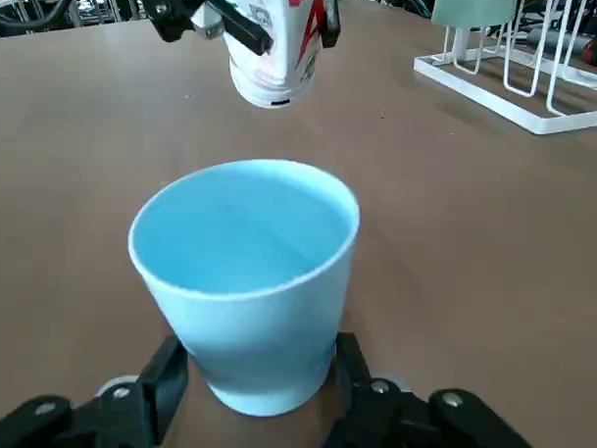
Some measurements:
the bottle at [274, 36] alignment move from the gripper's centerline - 0.00 m to the right; 0.14 m up.
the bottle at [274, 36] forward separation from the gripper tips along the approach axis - 0.04 m.
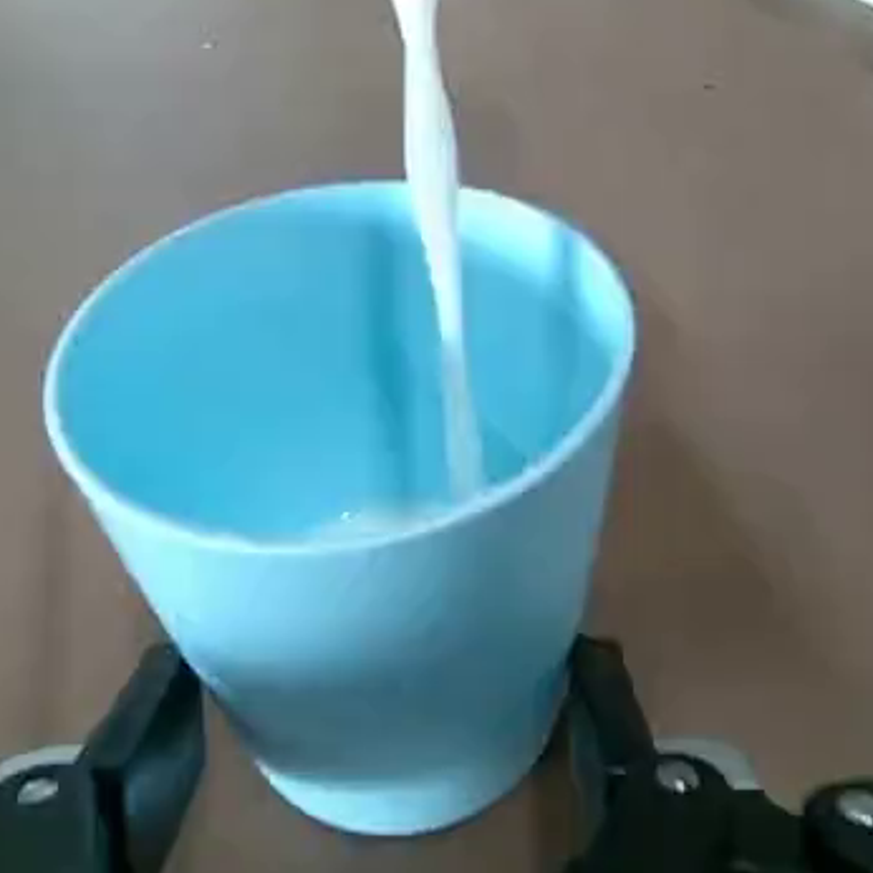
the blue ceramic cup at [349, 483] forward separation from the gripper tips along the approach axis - 0.03 m.
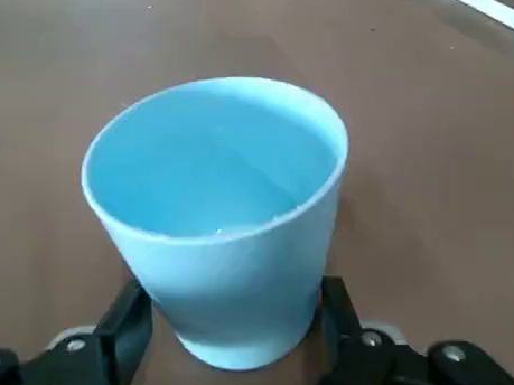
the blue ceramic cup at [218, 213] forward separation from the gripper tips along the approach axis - 0.03 m.
